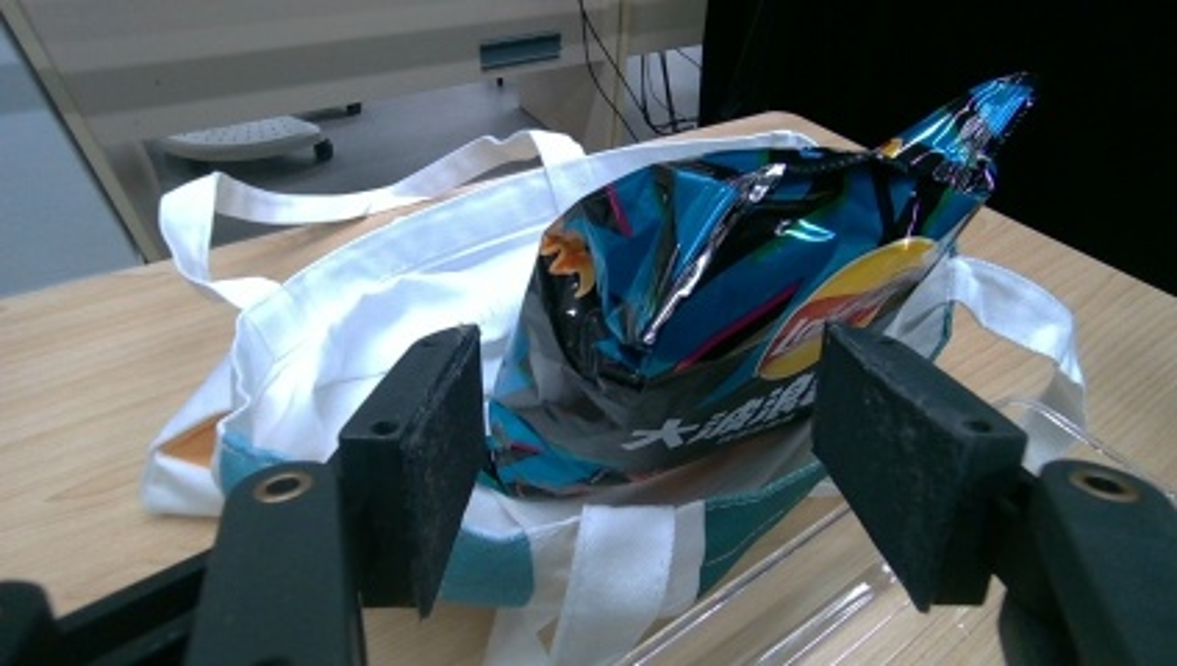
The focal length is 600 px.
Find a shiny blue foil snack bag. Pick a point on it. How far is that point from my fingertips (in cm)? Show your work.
Where the fingertips would meet: pixel (640, 373), depth ≈ 11.4 cm
Shiny blue foil snack bag: pixel (742, 245), depth ≈ 13.2 cm
Forward = object depth − fingertip depth = 13.2 − 11.4 = 1.8 cm
Right of the fingertips ≈ 2.4 cm
Down from the fingertips ≈ -2.7 cm
Distance = √(forward² + right² + down²) = √(1.8² + 2.4² + (-2.7)²) = 4.0 cm
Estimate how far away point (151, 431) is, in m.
0.300
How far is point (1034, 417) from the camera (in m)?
0.267
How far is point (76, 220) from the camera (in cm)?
113.2
